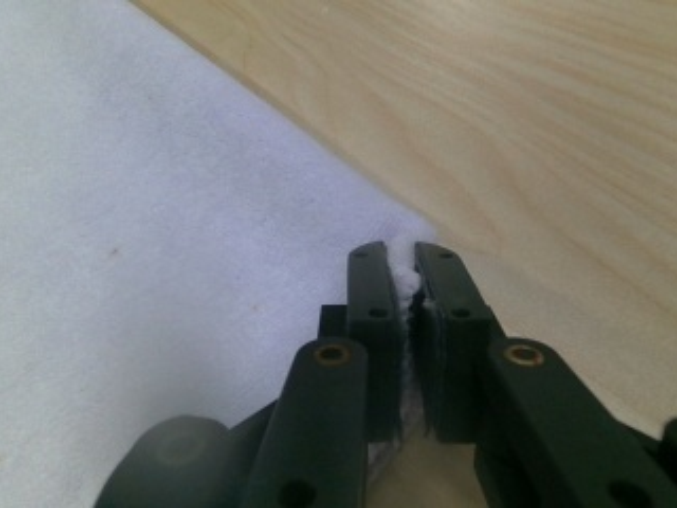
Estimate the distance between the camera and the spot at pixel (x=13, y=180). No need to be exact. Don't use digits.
Eighteen centimetres.

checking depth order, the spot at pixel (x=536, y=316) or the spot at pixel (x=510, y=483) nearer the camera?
The spot at pixel (x=510, y=483).

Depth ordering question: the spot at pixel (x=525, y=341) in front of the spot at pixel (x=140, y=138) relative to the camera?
Yes.

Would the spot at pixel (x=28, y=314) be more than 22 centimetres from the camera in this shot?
No.

